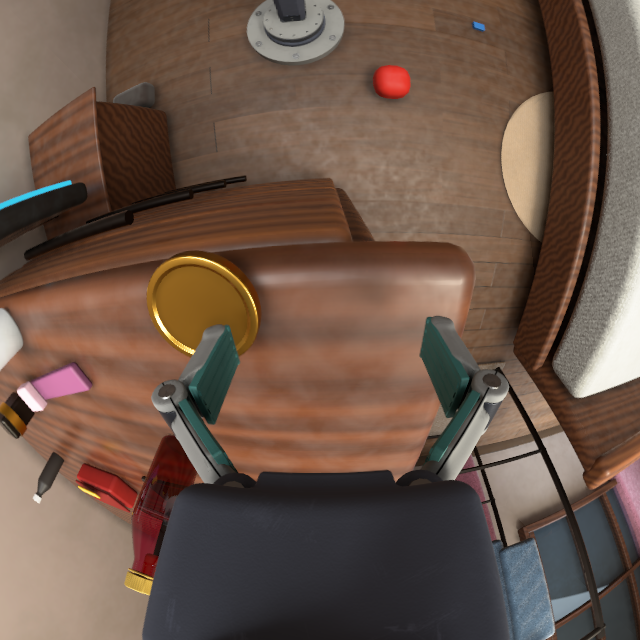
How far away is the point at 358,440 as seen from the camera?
246mm

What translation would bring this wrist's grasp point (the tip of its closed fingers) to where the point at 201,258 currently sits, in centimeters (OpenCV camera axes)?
(-6.7, -4.3, -0.1)

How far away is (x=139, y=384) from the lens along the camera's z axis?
0.707 feet

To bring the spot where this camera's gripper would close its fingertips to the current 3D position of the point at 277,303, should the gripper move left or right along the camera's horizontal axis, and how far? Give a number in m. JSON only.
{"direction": "left", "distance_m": 0.030}

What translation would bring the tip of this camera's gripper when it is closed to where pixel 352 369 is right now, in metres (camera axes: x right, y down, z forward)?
(0.019, 0.025, 0.058)

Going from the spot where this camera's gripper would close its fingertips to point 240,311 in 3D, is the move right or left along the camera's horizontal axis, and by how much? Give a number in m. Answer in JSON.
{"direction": "left", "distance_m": 0.050}

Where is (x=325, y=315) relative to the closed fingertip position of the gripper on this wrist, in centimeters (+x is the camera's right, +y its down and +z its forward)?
(-0.1, -1.3, 3.4)

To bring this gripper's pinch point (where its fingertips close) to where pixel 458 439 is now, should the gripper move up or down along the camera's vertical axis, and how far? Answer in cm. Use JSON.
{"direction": "down", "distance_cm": 2.6}

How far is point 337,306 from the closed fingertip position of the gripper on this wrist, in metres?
0.04

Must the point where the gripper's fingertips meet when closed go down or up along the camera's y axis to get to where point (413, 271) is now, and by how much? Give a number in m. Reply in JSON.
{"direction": "up", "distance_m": 0.039}

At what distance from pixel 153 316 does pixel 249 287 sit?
7.1 centimetres

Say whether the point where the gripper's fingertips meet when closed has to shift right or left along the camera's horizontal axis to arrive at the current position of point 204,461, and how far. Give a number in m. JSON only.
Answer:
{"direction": "left", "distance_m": 0.040}

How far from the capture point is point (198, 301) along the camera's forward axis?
0.495ft

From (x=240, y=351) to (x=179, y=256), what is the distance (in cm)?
7.0

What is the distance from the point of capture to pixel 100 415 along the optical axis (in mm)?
258

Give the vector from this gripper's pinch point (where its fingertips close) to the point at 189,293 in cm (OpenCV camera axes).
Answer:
(-8.1, -2.6, 1.2)

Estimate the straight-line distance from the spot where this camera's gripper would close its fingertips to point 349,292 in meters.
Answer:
0.04

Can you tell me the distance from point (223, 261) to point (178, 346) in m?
0.07

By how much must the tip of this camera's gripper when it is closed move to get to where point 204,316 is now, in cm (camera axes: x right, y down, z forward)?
(-7.4, -1.2, 2.1)

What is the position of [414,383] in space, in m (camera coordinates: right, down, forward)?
(0.074, 0.049, 0.202)
